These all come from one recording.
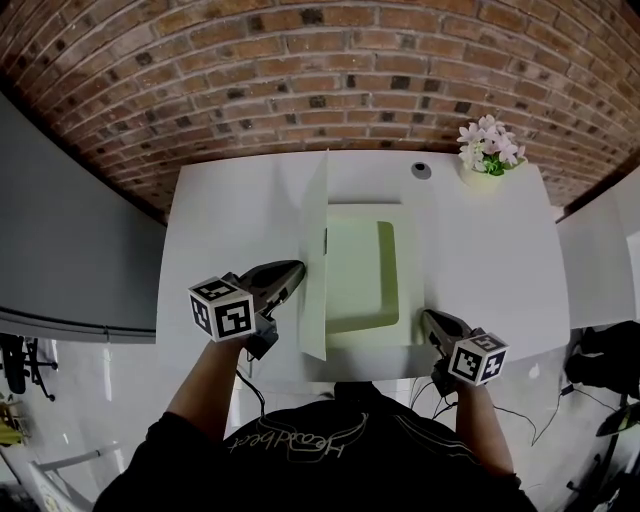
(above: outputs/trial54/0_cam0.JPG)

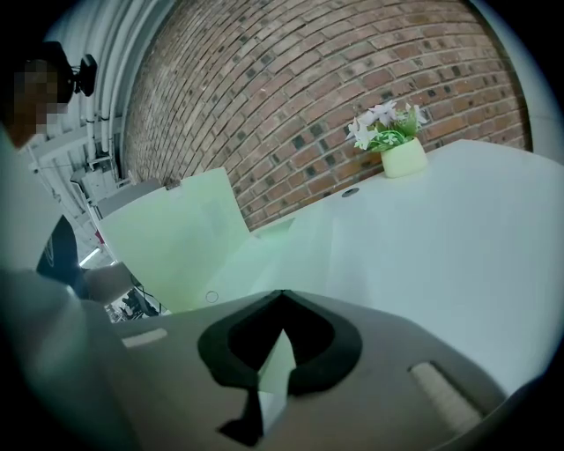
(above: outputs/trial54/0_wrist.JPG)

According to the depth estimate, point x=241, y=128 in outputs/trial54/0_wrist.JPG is 483 millimeters from the camera.
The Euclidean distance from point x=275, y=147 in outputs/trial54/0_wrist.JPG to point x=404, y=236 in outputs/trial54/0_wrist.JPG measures 508 millimeters.
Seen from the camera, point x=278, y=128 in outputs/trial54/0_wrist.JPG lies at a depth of 442 millimeters.
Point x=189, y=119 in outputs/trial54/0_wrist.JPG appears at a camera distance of 522 millimeters.
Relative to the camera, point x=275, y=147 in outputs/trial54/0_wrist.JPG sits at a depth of 486 millimeters.
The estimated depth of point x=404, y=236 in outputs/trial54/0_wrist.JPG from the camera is 146 millimeters.
